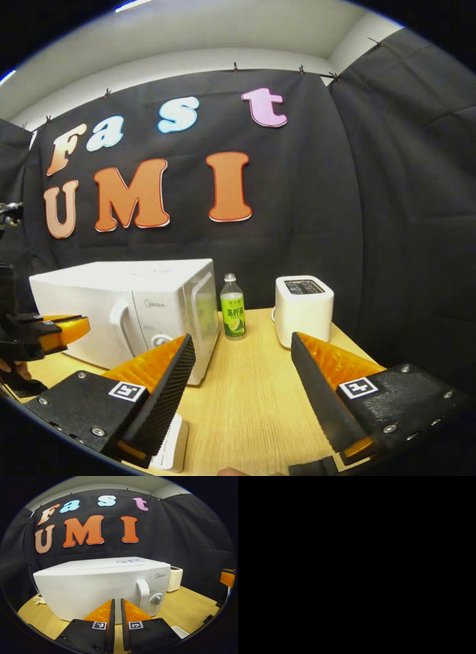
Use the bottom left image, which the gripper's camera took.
the white microwave located at (96, 587) or the dial located at (156, 600) farther away:
The dial.
lens-to-surface at (53, 601) distance:
15.3 cm.
farther-by the surface at (96, 529) vs the surface at (99, 579):
42.6 cm.
true distance the white microwave located at (96, 587) to the surface at (99, 579):
2.2 cm.
far object the surface at (63, 609) vs the surface at (131, 534):
The surface at (131, 534).
